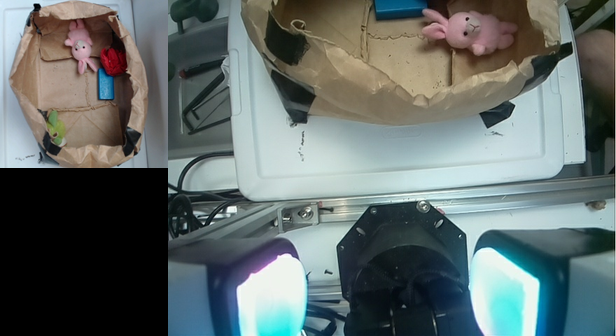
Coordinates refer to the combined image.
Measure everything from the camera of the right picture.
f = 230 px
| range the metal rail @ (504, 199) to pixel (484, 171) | 49mm |
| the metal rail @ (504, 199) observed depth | 305mm |
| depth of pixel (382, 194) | 304mm |
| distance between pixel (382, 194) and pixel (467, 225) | 123mm |
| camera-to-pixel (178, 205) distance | 316mm |
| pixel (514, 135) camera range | 295mm |
